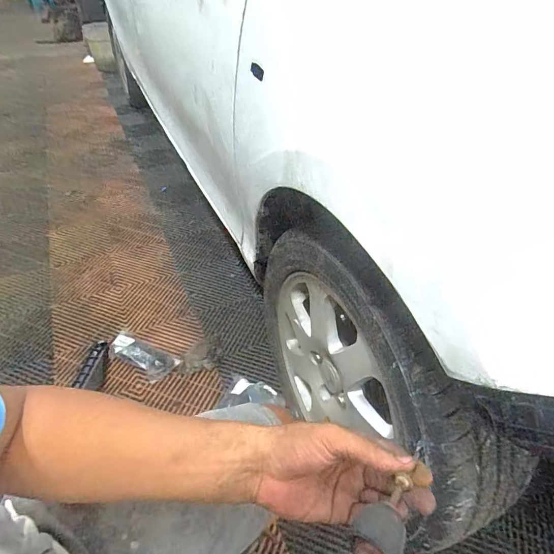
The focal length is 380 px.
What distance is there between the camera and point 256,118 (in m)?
0.972

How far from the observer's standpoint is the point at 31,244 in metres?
1.400

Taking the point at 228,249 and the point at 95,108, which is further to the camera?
the point at 95,108

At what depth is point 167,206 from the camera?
1570 mm

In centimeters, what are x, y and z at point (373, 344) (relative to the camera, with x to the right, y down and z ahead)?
(12.7, 8.9, 50.3)

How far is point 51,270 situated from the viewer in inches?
50.51

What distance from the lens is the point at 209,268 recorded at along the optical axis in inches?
51.86

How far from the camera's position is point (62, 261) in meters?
1.326

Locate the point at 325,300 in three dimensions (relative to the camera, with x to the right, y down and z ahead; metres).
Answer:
(0.081, 0.040, 0.642)

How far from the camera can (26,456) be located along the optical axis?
0.316 m

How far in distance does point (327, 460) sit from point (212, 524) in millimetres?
291

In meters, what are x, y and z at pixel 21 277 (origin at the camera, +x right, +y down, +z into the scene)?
(-0.836, 0.002, 1.254)

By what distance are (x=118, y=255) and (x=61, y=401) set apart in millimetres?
1105

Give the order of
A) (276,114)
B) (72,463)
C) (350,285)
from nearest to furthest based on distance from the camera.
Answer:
(72,463) → (350,285) → (276,114)

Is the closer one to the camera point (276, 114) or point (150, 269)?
point (276, 114)

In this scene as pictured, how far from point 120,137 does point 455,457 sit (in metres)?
2.165

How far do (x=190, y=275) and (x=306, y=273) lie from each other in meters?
0.725

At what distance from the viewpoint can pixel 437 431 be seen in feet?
1.485

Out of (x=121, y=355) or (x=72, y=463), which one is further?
(x=121, y=355)

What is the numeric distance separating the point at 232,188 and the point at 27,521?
80.1cm

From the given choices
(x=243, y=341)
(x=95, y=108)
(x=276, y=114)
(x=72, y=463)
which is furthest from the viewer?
(x=95, y=108)

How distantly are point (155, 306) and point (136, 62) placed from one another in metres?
1.186

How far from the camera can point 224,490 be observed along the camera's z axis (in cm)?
32.7
